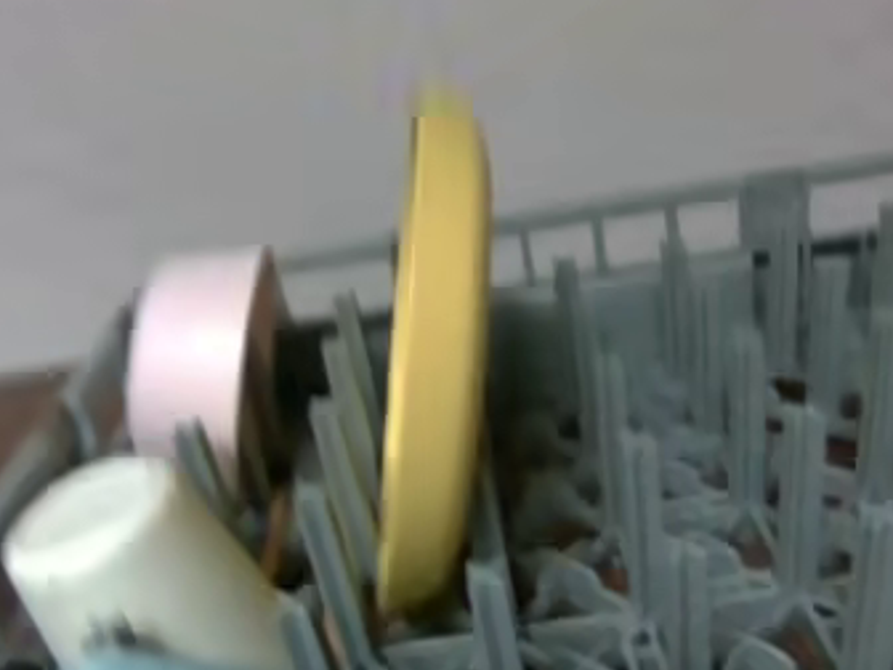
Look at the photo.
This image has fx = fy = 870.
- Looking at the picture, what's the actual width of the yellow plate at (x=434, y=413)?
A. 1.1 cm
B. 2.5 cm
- B.
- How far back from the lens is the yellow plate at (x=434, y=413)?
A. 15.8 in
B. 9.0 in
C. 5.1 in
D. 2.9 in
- B.
